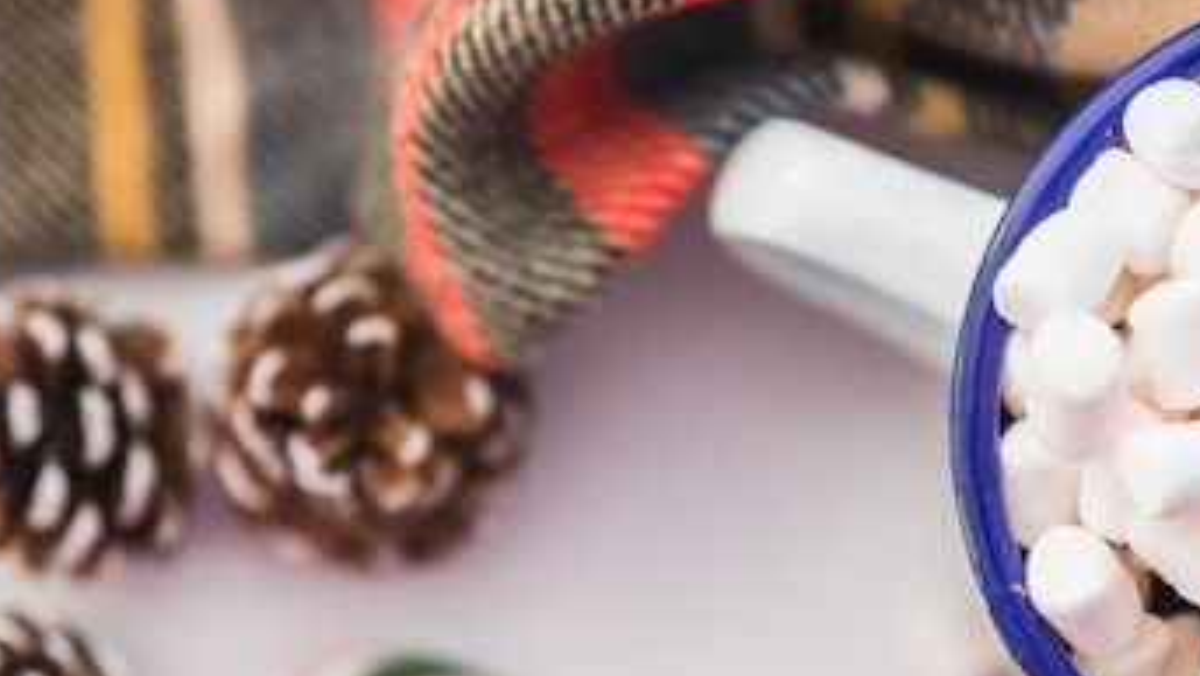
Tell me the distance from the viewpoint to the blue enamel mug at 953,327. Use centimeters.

About 33.0 cm.

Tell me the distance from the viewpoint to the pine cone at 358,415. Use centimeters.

About 38.7 cm.

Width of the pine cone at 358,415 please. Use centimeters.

About 3.9 cm.

